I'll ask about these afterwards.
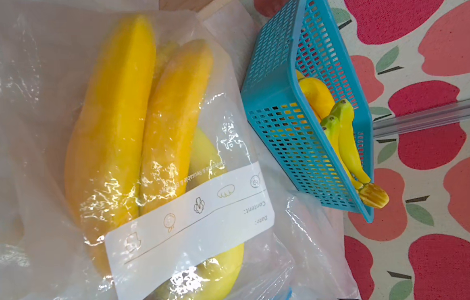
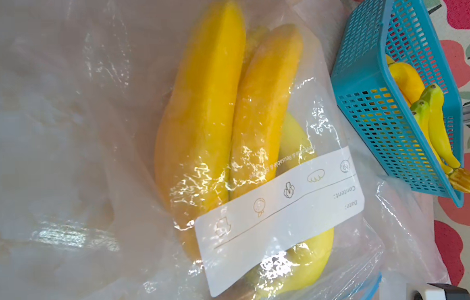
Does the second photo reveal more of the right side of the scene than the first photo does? No
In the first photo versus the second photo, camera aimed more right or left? Right
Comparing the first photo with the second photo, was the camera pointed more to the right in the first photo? Yes
